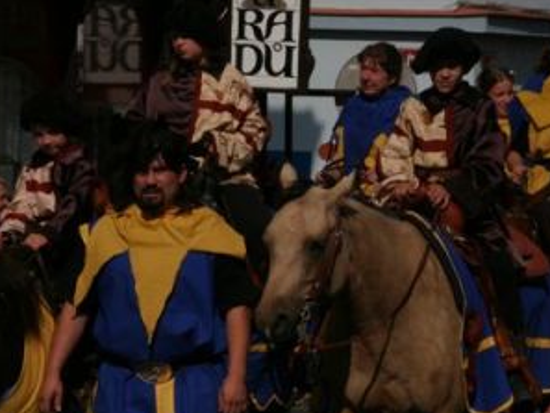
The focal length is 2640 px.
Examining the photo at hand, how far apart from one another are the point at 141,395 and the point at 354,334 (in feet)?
6.06

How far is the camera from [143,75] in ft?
78.3

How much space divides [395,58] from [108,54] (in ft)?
34.5

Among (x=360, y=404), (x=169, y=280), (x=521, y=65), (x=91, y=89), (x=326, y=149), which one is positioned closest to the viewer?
(x=169, y=280)

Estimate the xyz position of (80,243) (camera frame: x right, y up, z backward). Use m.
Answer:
(-0.86, -0.16, -11.75)

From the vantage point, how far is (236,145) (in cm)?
1259

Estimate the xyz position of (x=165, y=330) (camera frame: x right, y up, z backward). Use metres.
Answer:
(-0.39, -0.44, -9.36)

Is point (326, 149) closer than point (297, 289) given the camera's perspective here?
No

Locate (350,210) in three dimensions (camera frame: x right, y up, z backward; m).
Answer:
(0.31, -0.02, -10.86)

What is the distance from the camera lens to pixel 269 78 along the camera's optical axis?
23666 mm

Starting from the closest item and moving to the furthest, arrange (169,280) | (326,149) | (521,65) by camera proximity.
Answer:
(169,280) → (326,149) → (521,65)

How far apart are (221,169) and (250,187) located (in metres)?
0.17

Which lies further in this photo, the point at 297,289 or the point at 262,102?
the point at 262,102

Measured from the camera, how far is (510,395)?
11.4 meters

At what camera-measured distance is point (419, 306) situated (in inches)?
439

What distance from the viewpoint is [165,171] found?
31.0 feet

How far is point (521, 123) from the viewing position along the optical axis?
45.7ft

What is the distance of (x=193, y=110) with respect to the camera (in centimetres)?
1257

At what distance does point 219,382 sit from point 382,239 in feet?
5.56

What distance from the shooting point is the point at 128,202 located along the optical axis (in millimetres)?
9601

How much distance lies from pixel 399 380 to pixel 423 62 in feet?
5.54

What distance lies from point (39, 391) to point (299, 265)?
1.23m
